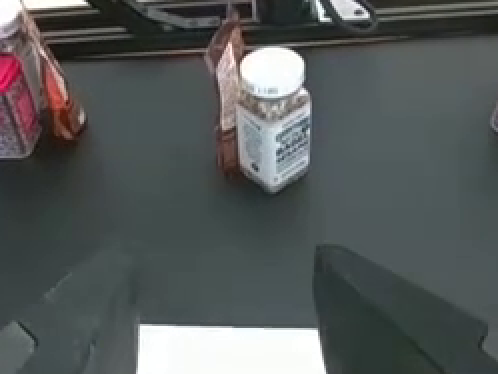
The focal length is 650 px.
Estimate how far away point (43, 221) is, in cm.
52.2
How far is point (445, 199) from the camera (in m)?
0.49
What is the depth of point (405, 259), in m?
0.46
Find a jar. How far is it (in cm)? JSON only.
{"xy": [273, 111], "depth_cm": 45.7}
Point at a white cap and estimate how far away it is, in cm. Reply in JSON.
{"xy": [273, 69], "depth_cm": 45.7}
